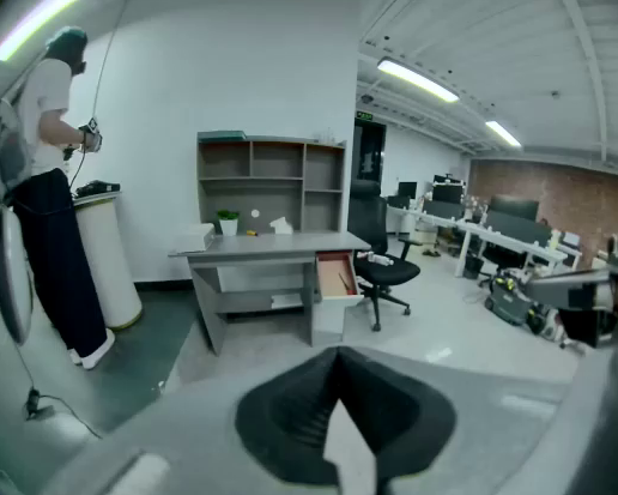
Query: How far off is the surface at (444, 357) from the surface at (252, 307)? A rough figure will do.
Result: About 1.5m
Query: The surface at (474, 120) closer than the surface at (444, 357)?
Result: No
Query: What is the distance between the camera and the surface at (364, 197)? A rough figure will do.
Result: About 1.7m
